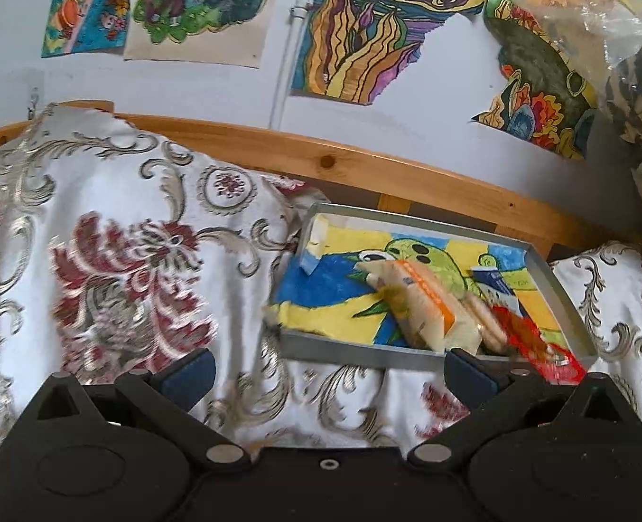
The camera sees the point at (x=575, y=158) at a depth of forty-nine centimetres.
From where the picture was taken, the point at (x=358, y=42) is about forty-six centimetres away.
The point at (x=275, y=186) lies at roughly forty-five centimetres from the camera.
The point at (x=207, y=373) appears at a camera distance of thirteen centimetres.
